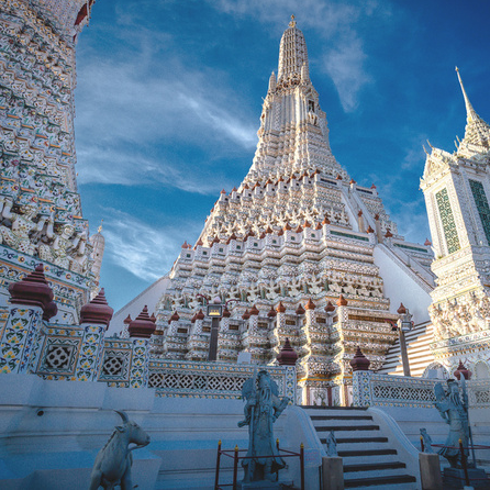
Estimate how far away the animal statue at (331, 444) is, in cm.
506.2
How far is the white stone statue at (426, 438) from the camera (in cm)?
580.9
